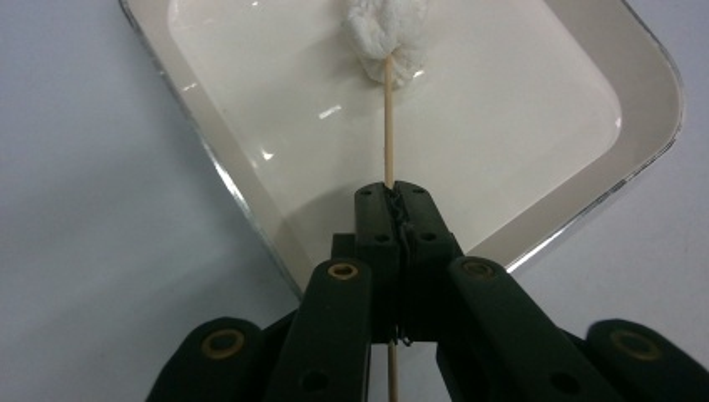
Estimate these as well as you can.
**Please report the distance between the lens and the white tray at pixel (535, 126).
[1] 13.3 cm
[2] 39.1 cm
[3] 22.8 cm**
[1]

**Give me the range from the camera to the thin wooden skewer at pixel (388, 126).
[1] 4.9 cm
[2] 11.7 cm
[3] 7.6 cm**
[2]

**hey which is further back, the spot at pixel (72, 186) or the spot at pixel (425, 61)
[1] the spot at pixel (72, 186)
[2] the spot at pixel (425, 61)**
[2]

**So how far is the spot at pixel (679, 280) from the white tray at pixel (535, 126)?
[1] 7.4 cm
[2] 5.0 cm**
[1]

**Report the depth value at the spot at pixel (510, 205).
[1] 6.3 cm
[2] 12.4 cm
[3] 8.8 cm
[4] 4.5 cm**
[2]

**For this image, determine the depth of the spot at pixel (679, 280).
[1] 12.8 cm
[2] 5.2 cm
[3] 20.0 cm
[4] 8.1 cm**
[1]

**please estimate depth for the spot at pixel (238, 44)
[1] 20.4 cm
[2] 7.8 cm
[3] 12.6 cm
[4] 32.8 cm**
[3]

